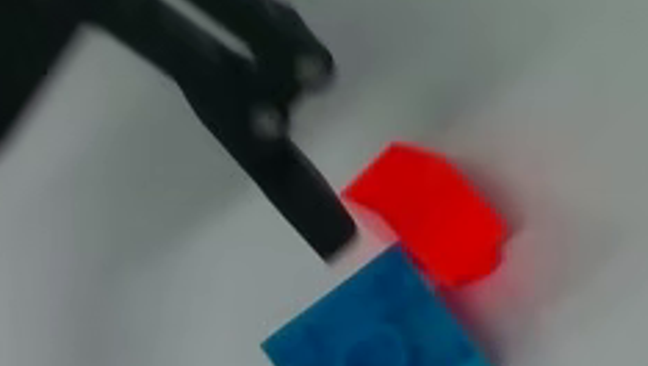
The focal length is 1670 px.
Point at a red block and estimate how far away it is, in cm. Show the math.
Pixel: (433, 209)
Edges: (404, 247), (469, 178)
Size in pixels = √((469 - 404)² + (247 - 178)²) = 95 px
True size ≈ 1.7 cm
Depth = focal length · true size / size in pixels = 1670 · 1.7 / 95 = 29.9 cm
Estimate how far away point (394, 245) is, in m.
0.311
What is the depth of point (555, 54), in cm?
33.3
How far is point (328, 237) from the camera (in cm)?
30.1
